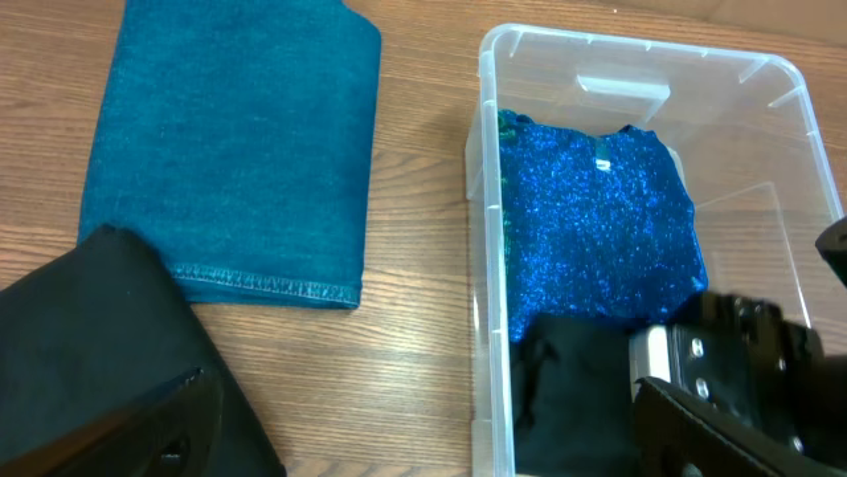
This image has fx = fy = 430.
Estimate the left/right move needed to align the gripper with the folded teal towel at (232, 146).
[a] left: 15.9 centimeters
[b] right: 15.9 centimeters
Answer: a
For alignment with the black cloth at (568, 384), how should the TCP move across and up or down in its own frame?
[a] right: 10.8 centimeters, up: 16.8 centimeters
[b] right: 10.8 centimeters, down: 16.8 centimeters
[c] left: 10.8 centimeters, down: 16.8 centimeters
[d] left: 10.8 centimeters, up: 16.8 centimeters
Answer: b
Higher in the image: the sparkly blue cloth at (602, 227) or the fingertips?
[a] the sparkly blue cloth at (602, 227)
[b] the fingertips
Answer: a
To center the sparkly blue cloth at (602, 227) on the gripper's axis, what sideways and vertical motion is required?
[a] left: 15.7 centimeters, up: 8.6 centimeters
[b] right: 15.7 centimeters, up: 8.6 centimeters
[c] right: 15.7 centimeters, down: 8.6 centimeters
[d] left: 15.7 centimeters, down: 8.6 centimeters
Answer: c
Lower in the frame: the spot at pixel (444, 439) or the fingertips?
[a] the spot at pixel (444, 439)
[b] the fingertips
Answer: a
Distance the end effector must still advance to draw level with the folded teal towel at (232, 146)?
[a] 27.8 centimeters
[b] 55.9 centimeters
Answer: a
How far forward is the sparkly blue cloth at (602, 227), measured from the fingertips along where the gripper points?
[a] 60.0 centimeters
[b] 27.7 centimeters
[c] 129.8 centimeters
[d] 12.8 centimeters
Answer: b
